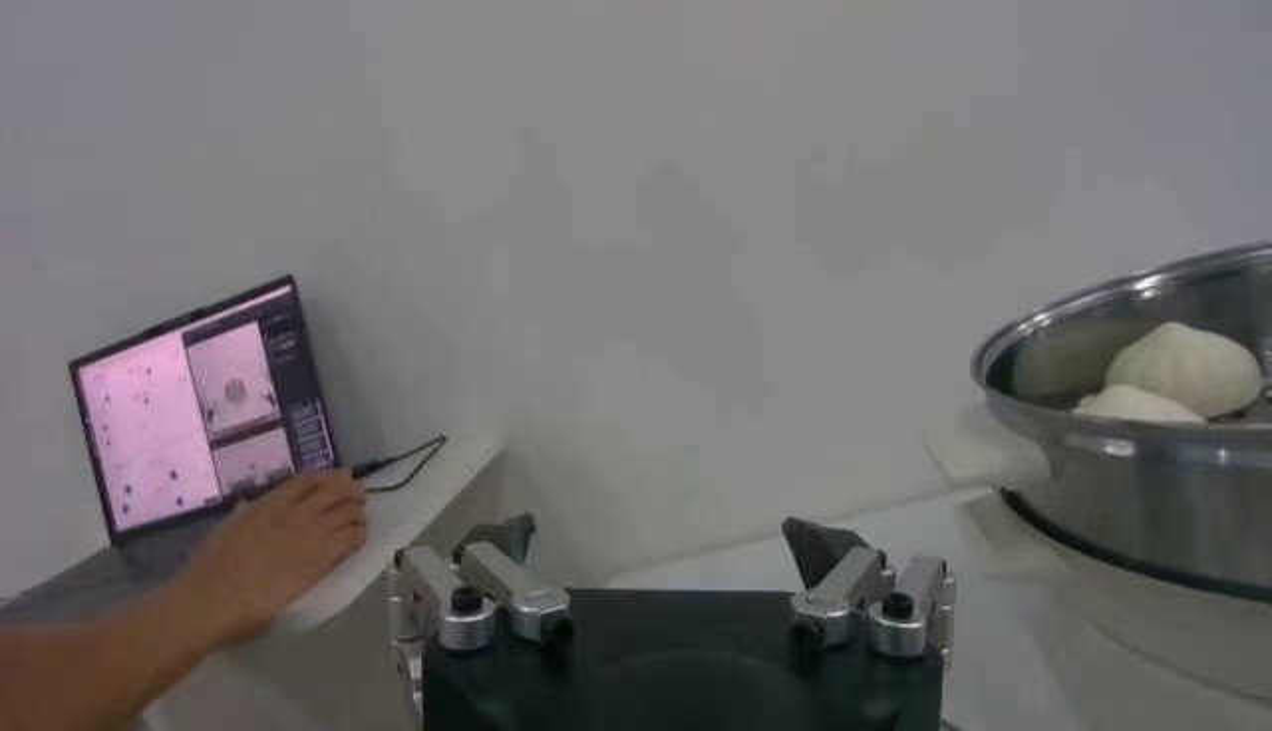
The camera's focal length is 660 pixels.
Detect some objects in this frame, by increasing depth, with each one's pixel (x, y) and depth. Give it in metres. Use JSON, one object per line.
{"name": "metal steamer pot", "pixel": [1187, 505], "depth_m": 0.260}
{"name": "white steamed bun", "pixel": [1123, 402], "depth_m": 0.338}
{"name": "white steamed bun", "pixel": [1209, 374], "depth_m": 0.385}
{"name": "laptop", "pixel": [193, 416], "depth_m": 0.800}

